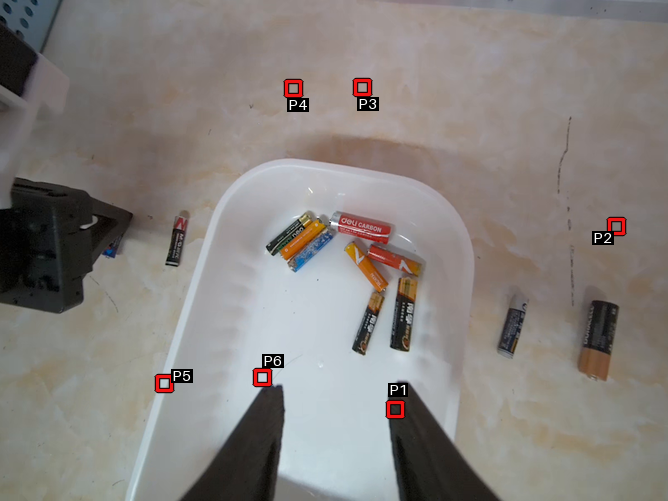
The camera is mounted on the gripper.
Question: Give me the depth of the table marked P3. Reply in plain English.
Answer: 27.1 centimetres or so.

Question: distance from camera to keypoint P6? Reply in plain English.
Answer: 22.2 centimetres, roughly.

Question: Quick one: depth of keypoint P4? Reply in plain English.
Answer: 28.0 centimetres, roughly.

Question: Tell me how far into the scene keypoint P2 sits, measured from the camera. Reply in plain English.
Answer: Estimated at 21.7 centimetres.

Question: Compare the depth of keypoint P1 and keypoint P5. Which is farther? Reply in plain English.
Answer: Keypoint P5, it's more distant.

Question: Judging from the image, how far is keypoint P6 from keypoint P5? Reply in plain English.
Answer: About 7.5 centimetres apart.

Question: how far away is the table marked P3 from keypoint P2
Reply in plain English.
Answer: Best guess: 23.6 centimetres.

